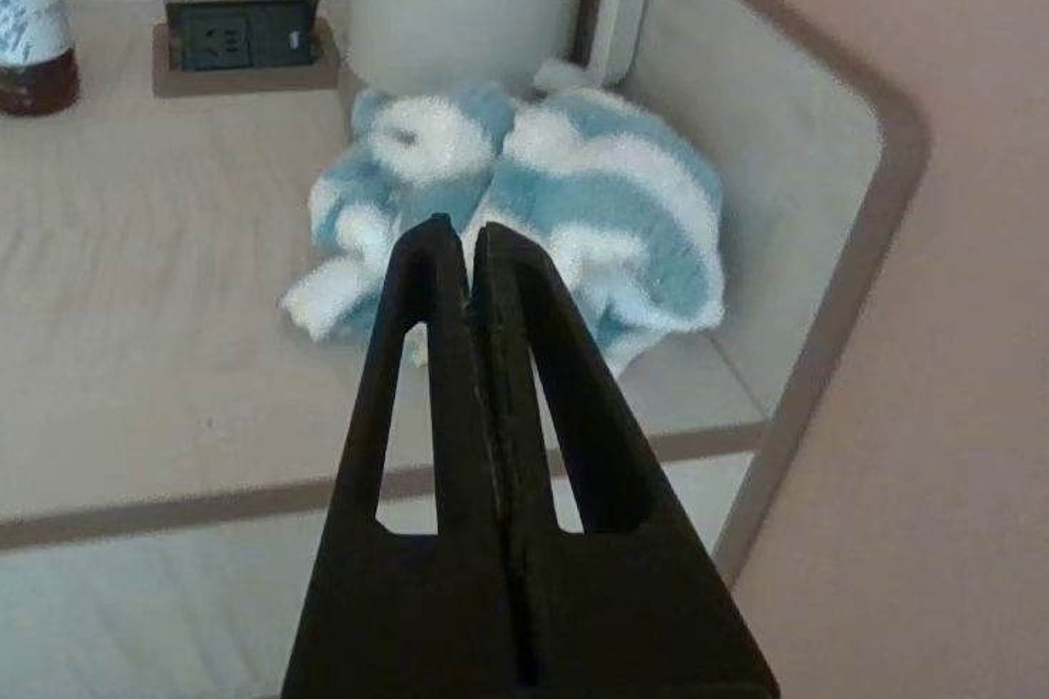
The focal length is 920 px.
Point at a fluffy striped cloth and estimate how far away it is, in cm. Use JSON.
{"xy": [573, 169], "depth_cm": 38.4}
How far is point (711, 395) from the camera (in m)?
0.422
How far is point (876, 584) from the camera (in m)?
0.389
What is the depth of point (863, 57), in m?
0.358
